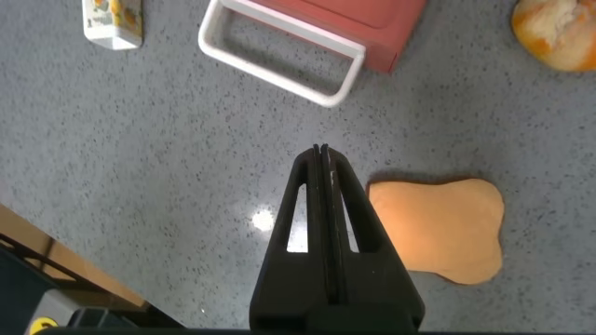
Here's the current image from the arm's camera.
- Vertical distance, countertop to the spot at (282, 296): 24 cm
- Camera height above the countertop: 31 cm
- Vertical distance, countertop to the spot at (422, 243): 2 cm
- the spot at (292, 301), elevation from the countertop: 24 cm
